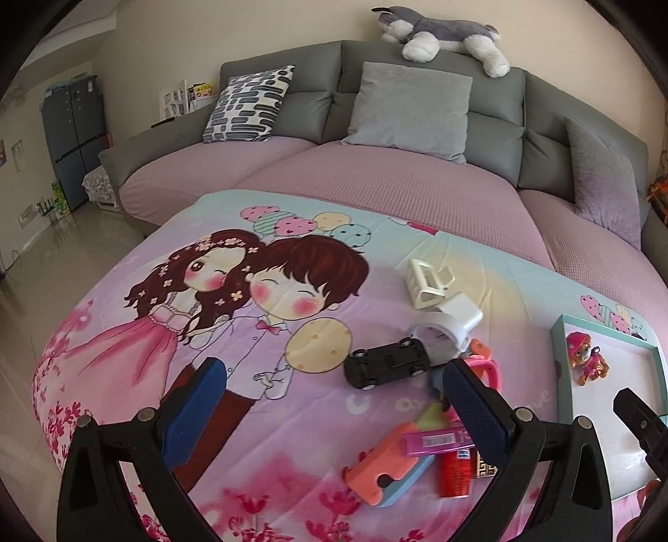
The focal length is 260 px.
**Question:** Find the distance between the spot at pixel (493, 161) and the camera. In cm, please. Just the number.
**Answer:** 69.8

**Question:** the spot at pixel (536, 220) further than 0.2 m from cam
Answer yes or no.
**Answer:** yes

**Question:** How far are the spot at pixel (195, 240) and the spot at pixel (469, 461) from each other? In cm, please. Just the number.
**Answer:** 44.0

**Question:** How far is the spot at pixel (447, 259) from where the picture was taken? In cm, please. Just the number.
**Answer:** 33.0

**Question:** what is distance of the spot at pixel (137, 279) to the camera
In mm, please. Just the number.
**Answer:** 300

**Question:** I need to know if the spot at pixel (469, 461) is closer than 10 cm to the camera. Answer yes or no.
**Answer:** no

